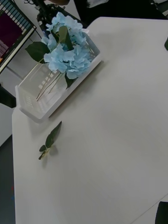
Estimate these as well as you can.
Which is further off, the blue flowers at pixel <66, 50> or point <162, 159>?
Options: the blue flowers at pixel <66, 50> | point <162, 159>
the blue flowers at pixel <66, 50>
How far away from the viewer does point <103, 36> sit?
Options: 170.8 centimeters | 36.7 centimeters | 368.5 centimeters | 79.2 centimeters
79.2 centimeters
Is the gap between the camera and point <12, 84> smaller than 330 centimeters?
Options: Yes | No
Yes
